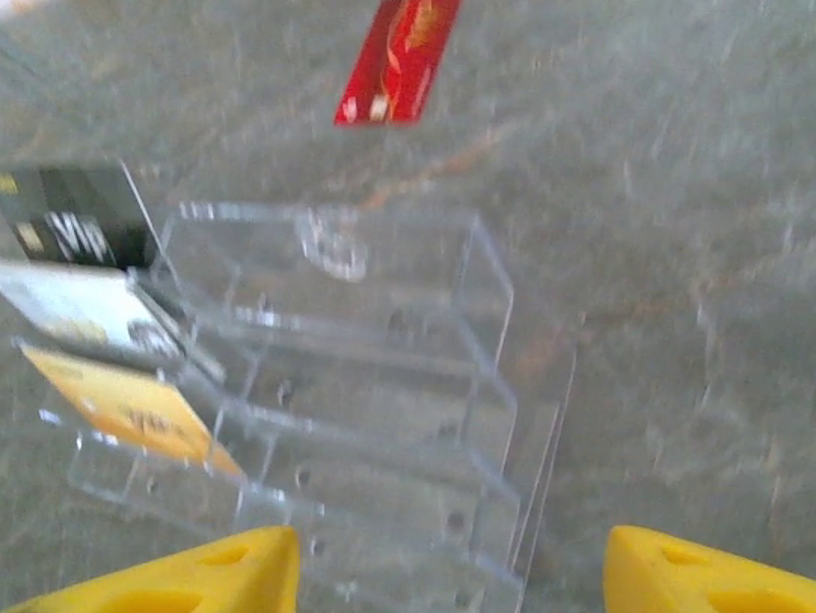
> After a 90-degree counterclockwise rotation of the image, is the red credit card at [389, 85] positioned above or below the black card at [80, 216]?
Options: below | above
above
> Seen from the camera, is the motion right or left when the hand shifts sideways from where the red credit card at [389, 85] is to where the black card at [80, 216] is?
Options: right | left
left
